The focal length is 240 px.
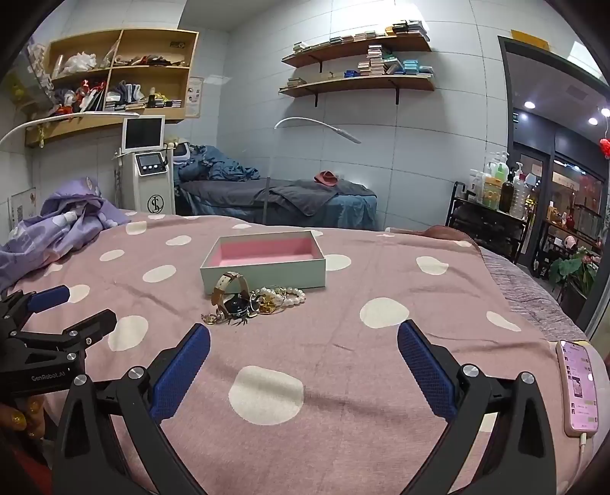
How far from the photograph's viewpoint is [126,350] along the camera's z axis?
0.665 ft

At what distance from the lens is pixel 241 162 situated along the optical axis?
7.872 feet

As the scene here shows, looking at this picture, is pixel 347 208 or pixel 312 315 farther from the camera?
pixel 347 208

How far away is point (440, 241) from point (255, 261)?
440 millimetres

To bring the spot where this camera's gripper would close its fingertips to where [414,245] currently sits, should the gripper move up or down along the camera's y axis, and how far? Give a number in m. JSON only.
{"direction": "up", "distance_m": 0.062}

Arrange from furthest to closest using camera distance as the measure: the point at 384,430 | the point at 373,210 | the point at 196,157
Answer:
1. the point at 196,157
2. the point at 373,210
3. the point at 384,430

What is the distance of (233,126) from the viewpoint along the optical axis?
2368mm

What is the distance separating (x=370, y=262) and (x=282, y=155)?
182.8cm

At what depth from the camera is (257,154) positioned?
2203 millimetres

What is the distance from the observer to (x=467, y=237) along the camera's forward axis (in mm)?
494

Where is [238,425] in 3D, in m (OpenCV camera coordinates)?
(-0.053, 0.136, 0.147)

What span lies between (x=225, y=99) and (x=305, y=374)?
320.6 centimetres

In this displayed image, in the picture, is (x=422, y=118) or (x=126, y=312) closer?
(x=126, y=312)

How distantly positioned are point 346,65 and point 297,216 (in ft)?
4.373

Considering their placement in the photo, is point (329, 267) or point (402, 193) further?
point (402, 193)

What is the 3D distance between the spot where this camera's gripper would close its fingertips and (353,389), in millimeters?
106

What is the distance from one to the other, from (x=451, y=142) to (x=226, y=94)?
265.6cm

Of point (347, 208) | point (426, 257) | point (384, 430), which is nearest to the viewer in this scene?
point (384, 430)

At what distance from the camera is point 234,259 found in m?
0.482

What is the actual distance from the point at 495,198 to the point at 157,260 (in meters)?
1.106

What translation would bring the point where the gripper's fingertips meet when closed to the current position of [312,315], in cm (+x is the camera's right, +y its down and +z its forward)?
(1.0, 4.2, 17.6)

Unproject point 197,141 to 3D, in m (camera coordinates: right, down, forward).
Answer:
(-1.367, -1.468, 2.504)

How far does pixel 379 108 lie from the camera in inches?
50.90

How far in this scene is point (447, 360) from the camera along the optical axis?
0.070 meters

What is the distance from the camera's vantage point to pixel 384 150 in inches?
54.26

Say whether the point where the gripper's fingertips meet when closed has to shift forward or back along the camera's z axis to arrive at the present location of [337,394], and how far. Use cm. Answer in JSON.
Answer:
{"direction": "forward", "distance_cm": 4.8}

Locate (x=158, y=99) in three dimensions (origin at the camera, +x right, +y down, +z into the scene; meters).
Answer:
(-1.170, -1.257, 1.268)
